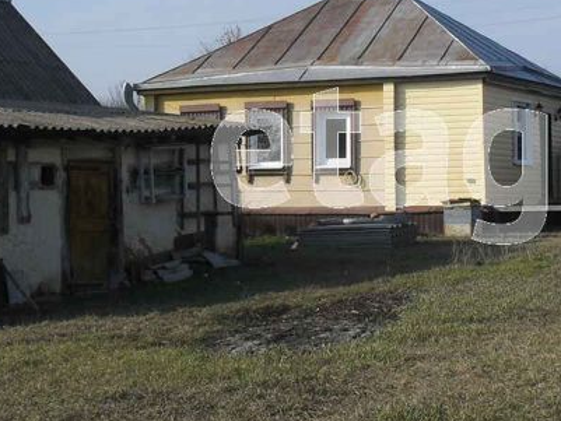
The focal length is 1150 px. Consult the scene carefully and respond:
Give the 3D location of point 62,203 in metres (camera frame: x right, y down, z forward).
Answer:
(-2.81, -0.10, 15.32)

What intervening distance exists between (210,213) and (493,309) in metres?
7.70

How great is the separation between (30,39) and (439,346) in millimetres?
13419

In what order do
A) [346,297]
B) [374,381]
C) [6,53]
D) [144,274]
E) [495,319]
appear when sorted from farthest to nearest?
[6,53]
[144,274]
[346,297]
[495,319]
[374,381]

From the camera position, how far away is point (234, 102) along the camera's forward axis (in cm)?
2296

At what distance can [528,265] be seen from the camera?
15.1 m

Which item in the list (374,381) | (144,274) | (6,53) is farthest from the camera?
(6,53)

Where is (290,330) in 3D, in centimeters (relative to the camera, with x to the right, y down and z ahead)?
(11, 118, 1142)

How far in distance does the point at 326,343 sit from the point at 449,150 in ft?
36.1

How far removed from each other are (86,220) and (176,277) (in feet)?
5.77

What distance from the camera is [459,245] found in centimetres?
1840

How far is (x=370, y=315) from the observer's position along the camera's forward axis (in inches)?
471

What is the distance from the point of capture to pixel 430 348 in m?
9.74

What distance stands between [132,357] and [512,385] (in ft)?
12.1

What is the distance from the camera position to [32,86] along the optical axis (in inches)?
778

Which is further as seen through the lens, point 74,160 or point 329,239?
point 329,239

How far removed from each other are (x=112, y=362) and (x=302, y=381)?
6.62 feet

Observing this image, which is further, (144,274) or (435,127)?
(435,127)

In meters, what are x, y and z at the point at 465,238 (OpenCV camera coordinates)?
(3.20, 0.49, 19.81)

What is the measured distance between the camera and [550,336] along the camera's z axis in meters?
9.79

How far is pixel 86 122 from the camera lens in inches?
628

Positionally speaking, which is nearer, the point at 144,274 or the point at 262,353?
the point at 262,353

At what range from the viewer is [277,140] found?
73.8 ft
